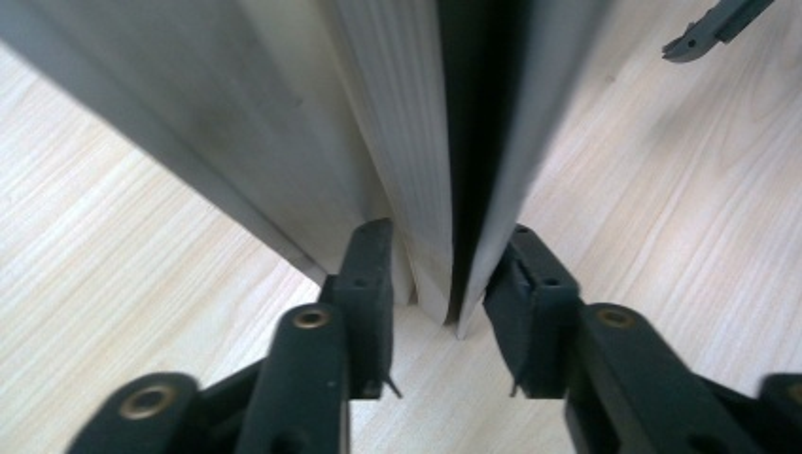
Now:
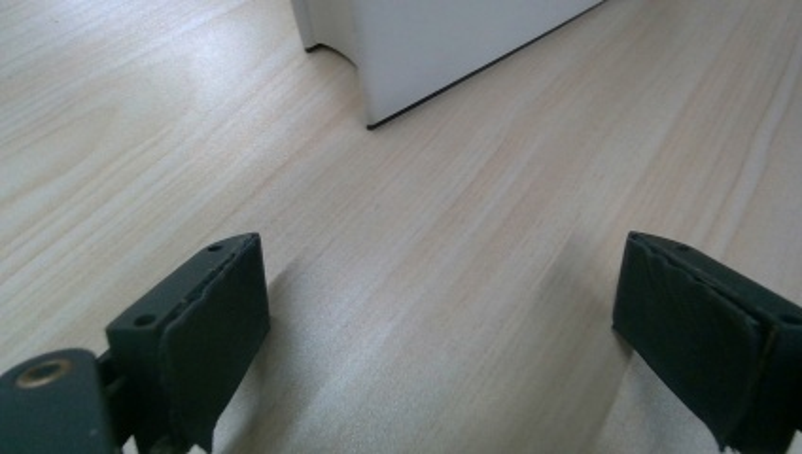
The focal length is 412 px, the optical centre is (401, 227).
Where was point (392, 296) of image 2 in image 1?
[442, 338]
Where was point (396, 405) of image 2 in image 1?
[447, 391]
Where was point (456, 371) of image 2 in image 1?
[475, 375]
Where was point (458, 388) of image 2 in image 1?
[476, 383]
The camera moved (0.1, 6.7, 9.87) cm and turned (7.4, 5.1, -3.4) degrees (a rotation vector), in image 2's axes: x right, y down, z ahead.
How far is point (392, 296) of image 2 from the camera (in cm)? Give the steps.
Same point in image 1: (442, 338)
Lens distortion: small
Without the rotation = (442, 338) rotated by (-7.4, -5.1, 3.4) degrees = (398, 398)
Parallax in y = 398 - 296 = 102 px
Pixels from centre = 398 - 227 = 171 px
Depth = (focal length · move down - pixels from centre · move ahead) / parallax = (412 · 6.7 - 171 · 9.87) / 102 = (2760.4 - 1687.77) / 102 = 1072.63 / 102 = 10.5 cm
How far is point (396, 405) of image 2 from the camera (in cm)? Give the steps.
Same point in image 1: (447, 391)
Lens distortion: small
Without the rotation = (447, 391) rotated by (-7.4, -5.1, 3.4) degrees = (400, 457)
Parallax in y = 457 - 405 = 52 px
Pixels from centre = 457 - 227 = 230 px
Depth = (focal length · move down - pixels from centre · move ahead) / parallax = (412 · 6.7 - 230 · 9.87) / 52 = (2760.4 - 2270.1) / 52 = 490.3 / 52 = 9.4 cm
